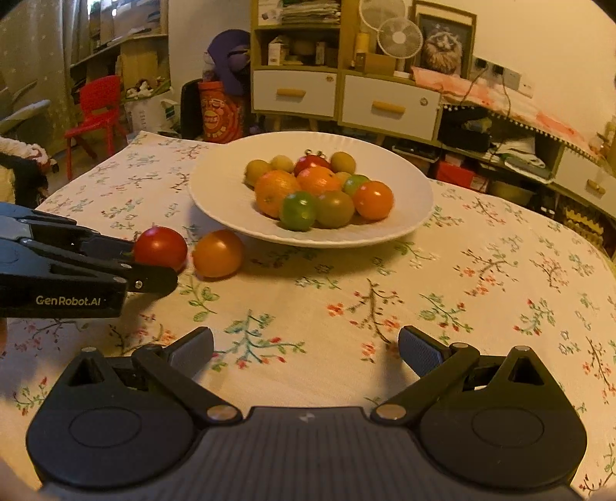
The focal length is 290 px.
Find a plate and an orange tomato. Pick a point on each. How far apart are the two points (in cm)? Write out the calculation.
Plate: at (219, 192), depth: about 22.1 cm
Orange tomato: at (373, 199), depth: about 20.1 cm
Difference across the image: about 12.0 cm
Depth difference = 22.1 - 20.1 = 2.0 cm
Distance = sqrt(difference across the image^2 + depth difference^2) = sqrt(12.0^2 + 2.0^2) = 12.2 cm
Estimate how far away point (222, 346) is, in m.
0.152
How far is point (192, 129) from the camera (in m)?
1.267
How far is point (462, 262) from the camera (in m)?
0.209
